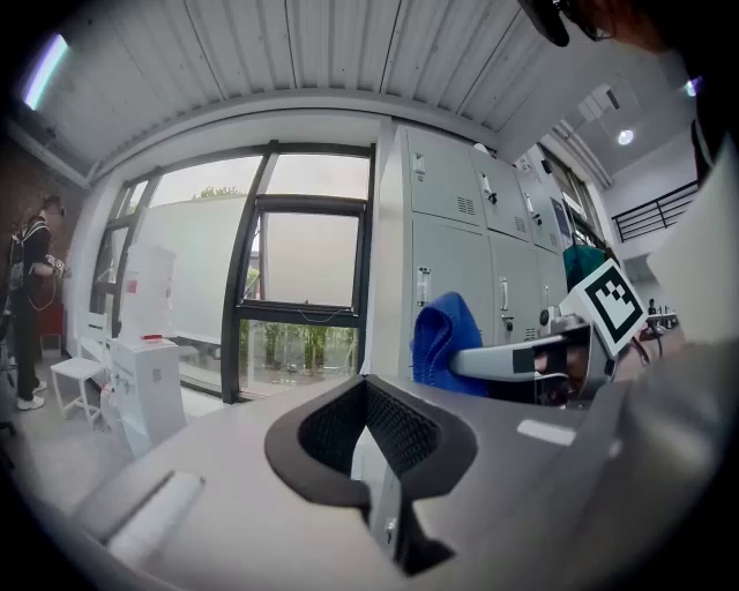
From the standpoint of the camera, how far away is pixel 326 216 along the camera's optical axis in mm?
1318

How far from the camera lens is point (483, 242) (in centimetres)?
51.1

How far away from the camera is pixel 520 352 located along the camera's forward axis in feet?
0.363

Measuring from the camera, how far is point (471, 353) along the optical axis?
0.141 m

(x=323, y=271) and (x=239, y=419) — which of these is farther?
(x=323, y=271)

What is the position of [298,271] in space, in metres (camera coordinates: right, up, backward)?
(-0.548, 0.167, -1.299)

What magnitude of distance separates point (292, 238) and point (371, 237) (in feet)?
2.051

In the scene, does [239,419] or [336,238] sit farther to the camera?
[336,238]

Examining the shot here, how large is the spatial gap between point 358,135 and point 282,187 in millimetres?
808

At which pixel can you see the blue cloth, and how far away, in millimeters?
(449, 337), 150 millimeters

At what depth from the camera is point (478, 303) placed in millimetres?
480

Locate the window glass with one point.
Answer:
(303, 261)

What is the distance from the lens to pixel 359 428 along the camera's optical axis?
0.320 feet

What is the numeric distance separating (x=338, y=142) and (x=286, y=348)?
5.951ft

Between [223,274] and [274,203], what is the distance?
646mm

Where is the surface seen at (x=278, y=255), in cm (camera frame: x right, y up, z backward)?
(-70.9, 29.6, -127.2)

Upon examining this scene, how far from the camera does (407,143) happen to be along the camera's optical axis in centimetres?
52.2

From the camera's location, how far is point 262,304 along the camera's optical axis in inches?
40.91

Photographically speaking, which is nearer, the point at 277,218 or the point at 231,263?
the point at 231,263
